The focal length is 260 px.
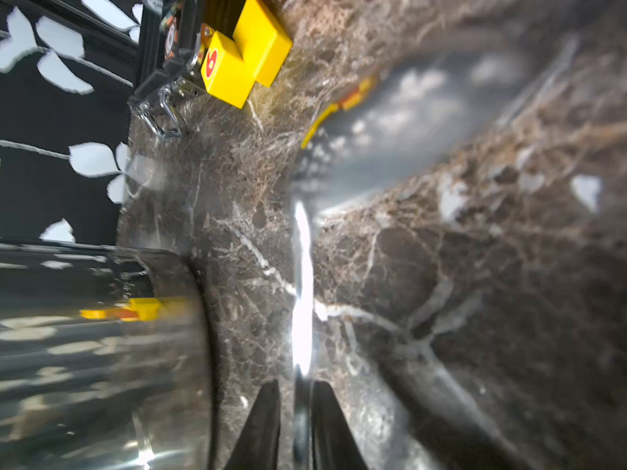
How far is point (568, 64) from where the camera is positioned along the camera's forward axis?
0.08 metres

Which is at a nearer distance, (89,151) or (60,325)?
(60,325)

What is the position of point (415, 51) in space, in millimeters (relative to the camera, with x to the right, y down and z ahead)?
(39, -67, 108)

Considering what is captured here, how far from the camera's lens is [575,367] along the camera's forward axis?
0.07m

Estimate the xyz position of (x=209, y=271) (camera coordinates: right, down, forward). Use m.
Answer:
(-0.089, 0.029, 0.217)

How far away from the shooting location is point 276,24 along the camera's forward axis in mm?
165

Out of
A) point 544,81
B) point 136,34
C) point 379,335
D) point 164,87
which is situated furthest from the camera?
point 136,34

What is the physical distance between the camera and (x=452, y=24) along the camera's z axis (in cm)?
10.0

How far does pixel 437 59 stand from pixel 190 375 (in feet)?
0.70

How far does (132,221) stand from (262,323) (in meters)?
0.45

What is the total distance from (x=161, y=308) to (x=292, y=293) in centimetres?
10.7

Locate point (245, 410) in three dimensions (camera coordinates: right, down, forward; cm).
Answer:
(-4.4, 10.4, 16.2)

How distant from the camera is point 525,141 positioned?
0.268 feet

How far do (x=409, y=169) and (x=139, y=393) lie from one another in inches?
7.44

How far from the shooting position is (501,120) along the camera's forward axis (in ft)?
0.28

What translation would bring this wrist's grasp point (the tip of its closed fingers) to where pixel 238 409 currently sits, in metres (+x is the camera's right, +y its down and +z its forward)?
(-0.043, 0.055, 0.075)

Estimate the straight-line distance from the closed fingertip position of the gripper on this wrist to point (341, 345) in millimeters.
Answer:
32

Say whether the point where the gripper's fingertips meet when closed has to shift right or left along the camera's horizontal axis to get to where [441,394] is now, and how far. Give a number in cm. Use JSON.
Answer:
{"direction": "right", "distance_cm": 4.9}

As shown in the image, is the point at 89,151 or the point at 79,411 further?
the point at 89,151

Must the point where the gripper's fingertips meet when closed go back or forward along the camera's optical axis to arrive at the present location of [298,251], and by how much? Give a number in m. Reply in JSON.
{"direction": "forward", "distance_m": 0.049}

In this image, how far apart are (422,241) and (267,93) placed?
0.14 metres

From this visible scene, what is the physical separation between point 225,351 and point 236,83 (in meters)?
0.18

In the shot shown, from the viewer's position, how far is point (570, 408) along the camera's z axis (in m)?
0.07

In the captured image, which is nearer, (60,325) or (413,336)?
(413,336)

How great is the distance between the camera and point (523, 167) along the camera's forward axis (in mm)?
81

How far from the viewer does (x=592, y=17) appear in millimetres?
75

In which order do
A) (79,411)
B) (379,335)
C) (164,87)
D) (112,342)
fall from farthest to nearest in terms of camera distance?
1. (164,87)
2. (112,342)
3. (79,411)
4. (379,335)
